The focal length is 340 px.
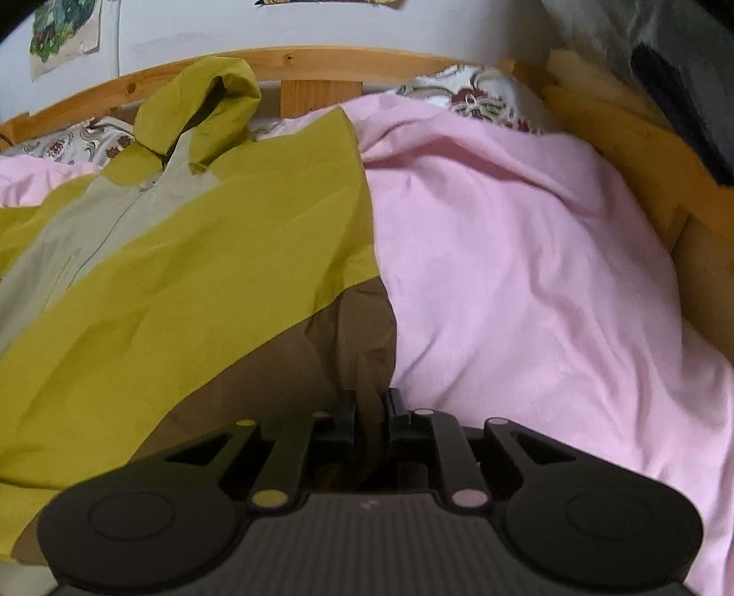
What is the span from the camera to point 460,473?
63mm

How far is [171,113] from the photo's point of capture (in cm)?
30.8

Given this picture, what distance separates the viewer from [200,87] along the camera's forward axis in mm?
294

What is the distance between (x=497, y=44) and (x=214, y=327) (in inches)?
22.95

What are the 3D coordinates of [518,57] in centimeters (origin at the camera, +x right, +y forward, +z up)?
(24.4, 39.9, 43.3)

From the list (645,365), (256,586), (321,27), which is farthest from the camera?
(321,27)

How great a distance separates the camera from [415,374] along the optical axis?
0.545 ft

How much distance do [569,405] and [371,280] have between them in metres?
0.120

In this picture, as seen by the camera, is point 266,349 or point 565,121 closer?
point 266,349

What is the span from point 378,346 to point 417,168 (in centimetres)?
15.9

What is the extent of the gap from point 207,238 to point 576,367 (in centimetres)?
22.4

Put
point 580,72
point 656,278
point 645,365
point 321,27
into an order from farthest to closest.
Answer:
point 321,27, point 580,72, point 656,278, point 645,365

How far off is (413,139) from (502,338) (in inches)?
6.14

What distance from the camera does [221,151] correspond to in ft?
0.970

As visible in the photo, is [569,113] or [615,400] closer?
[615,400]

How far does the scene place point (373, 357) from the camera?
0.489 ft

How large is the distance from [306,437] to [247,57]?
0.527 metres

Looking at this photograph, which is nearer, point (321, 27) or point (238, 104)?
point (238, 104)

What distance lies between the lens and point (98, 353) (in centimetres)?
13.6

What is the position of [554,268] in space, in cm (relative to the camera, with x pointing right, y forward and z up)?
(11.8, 19.4, 3.2)

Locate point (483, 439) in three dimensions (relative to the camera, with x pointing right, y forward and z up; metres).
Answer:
(0.030, 0.084, -0.033)

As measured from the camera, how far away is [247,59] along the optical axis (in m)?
0.367

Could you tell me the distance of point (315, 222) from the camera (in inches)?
7.20
